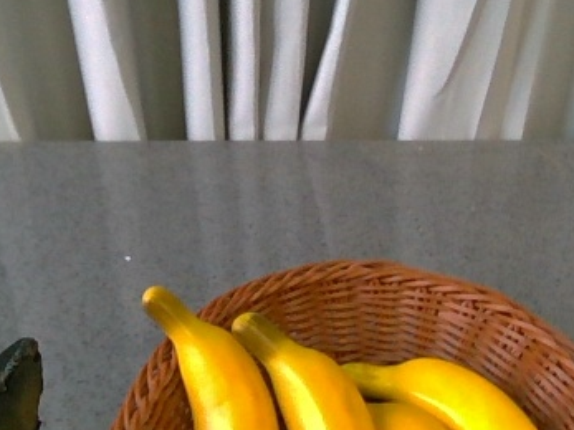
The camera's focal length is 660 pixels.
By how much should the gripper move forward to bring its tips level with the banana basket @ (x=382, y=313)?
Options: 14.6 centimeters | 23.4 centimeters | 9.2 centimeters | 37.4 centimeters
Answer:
23.4 centimeters
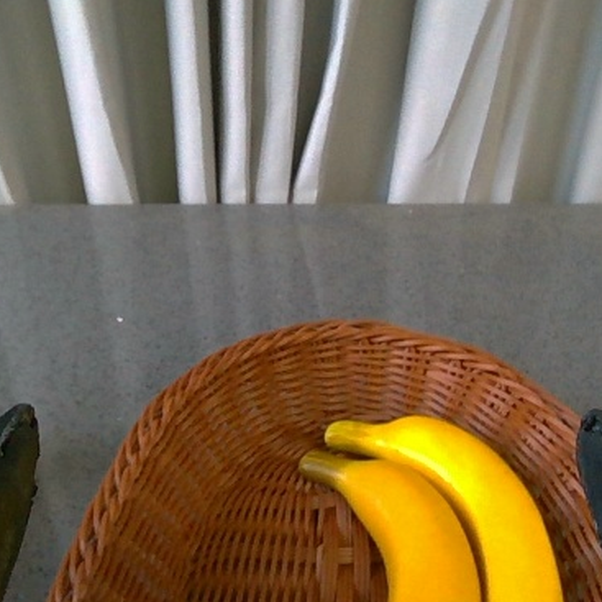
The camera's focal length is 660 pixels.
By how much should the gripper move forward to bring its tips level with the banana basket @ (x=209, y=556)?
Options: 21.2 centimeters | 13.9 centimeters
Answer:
13.9 centimeters
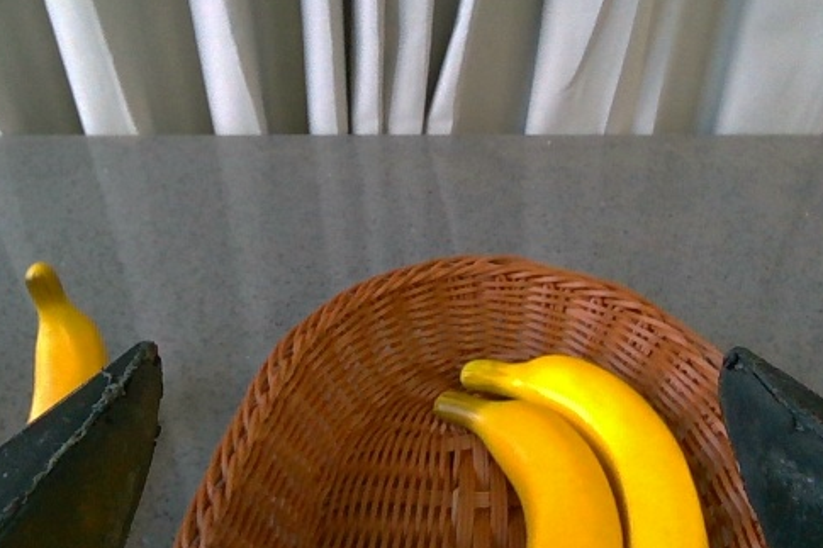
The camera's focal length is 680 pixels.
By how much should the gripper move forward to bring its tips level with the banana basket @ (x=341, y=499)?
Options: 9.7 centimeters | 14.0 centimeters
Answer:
14.0 centimeters
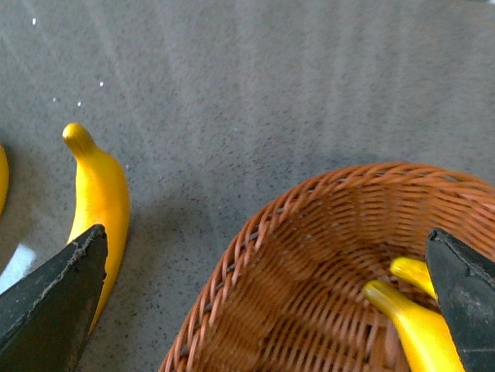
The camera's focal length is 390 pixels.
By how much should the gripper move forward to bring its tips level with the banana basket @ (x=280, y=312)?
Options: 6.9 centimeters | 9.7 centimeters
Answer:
9.7 centimeters
